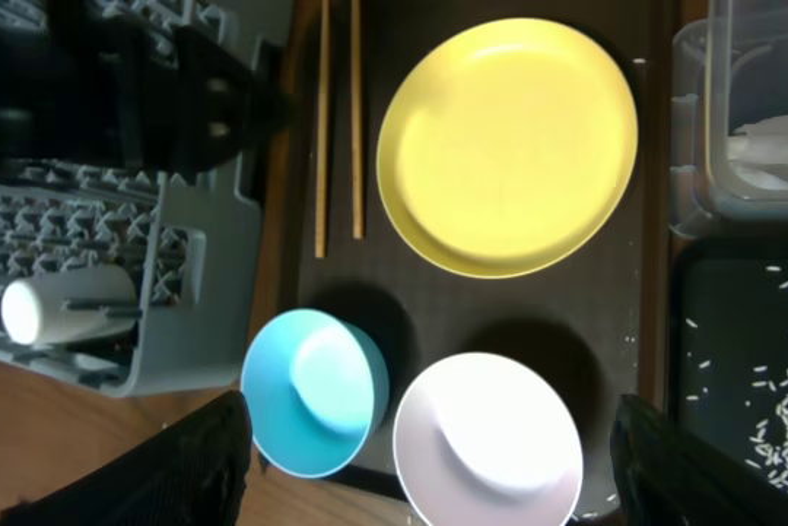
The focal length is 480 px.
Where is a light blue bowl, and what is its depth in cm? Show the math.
Location: (314, 377)
Edge pixels: (250, 347), (368, 435)
Span in pixels = √((368 − 250)² + (435 − 347)²) = 147 px
Real span ≈ 11.5 cm
Depth = focal length × real span / span in pixels = 480 × 11.5 / 147 = 37.6 cm
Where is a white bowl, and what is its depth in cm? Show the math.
Location: (489, 459)
Edge pixels: (394, 439), (578, 439)
Span in pixels = 578 − 394 = 184 px
Real span ≈ 11.8 cm
Depth = focal length × real span / span in pixels = 480 × 11.8 / 184 = 30.8 cm
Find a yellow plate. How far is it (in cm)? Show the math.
Location: (508, 143)
Edge pixels: (378, 148), (635, 148)
Span in pixels = 635 − 378 = 257 px
Real span ≈ 18.6 cm
Depth = focal length × real span / span in pixels = 480 × 18.6 / 257 = 34.7 cm
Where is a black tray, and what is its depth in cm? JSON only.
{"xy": [553, 319], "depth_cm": 32.4}
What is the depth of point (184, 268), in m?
0.38
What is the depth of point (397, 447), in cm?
31.4
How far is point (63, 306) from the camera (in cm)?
40.7
